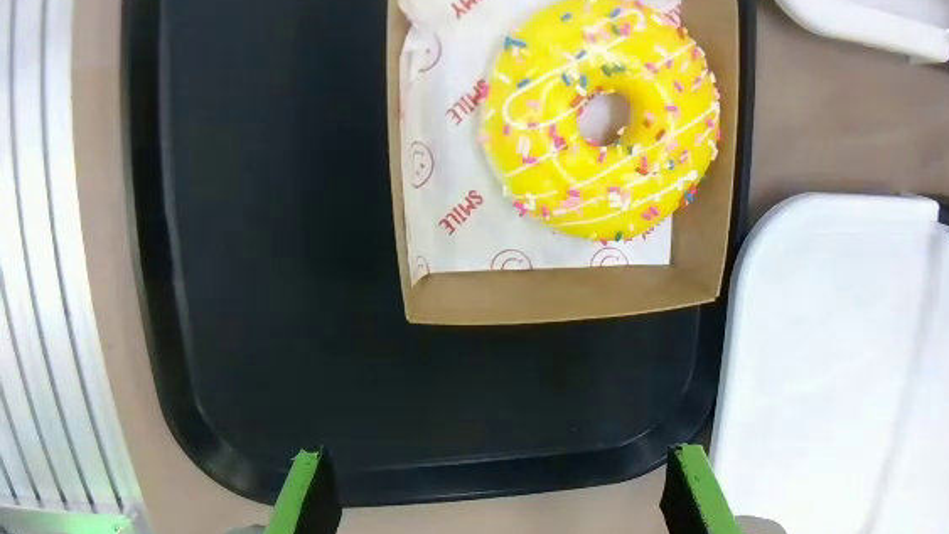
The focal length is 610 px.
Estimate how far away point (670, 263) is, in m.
0.269
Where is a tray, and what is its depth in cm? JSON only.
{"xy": [287, 349], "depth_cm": 24.8}
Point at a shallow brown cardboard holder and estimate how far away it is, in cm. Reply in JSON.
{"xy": [545, 295], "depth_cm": 24.7}
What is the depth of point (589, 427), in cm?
28.8
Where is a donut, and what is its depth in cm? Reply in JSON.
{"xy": [585, 48], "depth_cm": 20.4}
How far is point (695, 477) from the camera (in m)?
0.119
